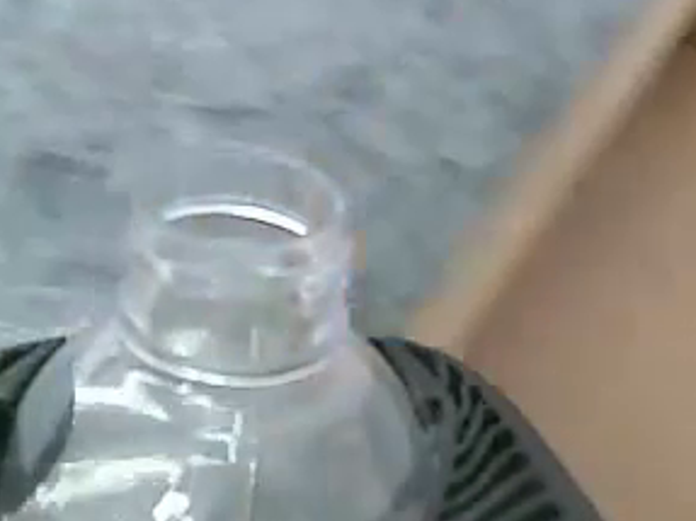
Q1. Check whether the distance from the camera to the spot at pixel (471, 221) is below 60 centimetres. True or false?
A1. True.

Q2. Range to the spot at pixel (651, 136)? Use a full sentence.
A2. The spot at pixel (651, 136) sits 32.6 centimetres from the camera.

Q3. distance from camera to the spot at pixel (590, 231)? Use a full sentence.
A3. From where the picture was taken, the spot at pixel (590, 231) is about 31.1 centimetres away.

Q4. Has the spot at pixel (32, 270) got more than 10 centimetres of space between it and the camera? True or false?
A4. True.

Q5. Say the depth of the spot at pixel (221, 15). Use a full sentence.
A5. The distance from the camera to the spot at pixel (221, 15) is 27.8 centimetres.

